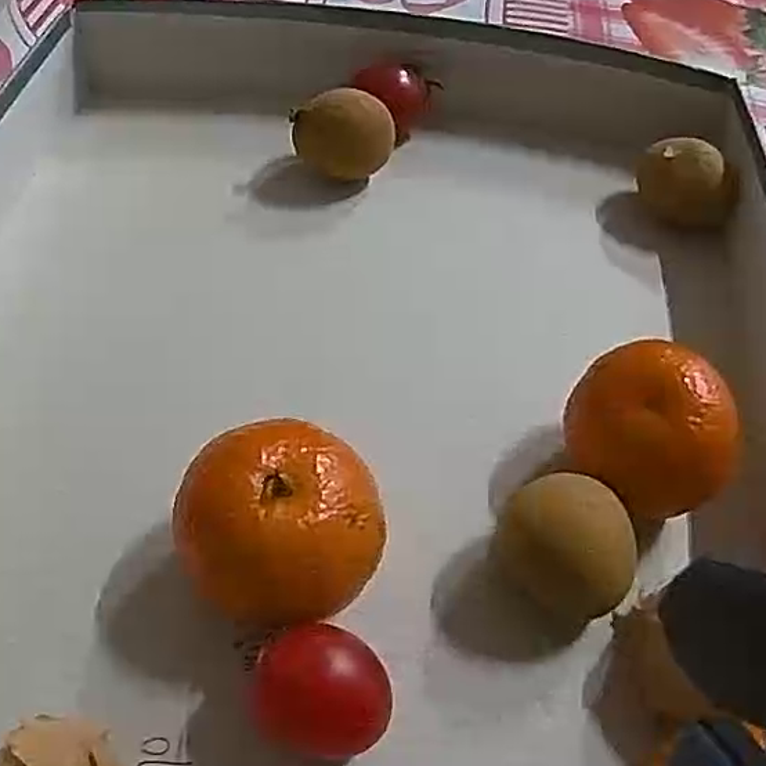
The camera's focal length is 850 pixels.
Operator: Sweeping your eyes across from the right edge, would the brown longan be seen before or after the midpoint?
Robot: before
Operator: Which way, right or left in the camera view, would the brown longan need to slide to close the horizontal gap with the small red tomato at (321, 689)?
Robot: left
